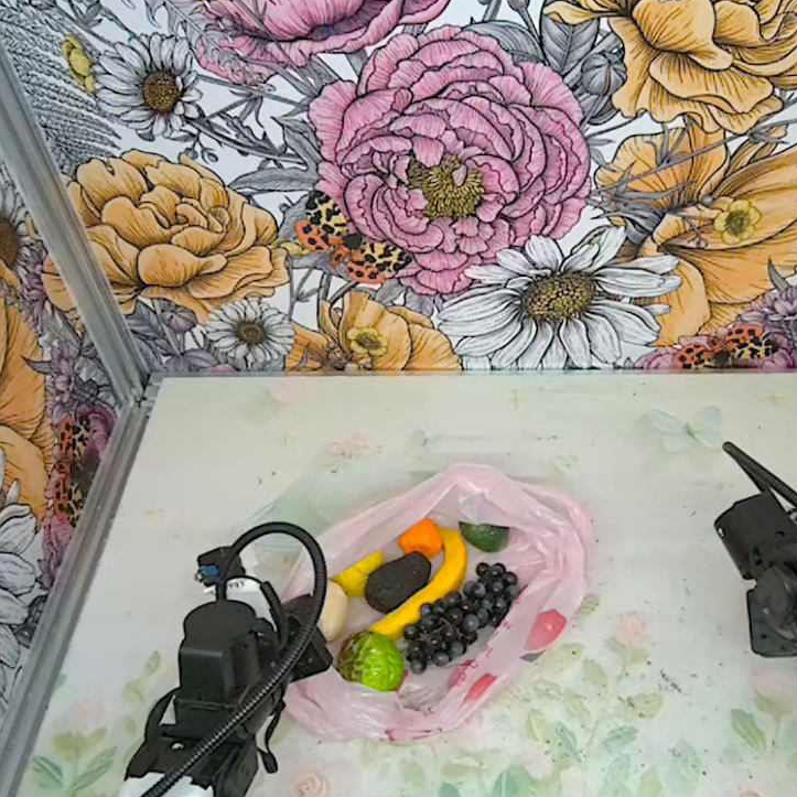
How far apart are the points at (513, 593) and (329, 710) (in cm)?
24.0
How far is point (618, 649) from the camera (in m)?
0.96
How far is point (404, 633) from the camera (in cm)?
93.9
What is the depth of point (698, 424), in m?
1.19
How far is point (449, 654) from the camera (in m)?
0.92
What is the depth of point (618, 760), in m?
0.88
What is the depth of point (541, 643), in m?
0.90
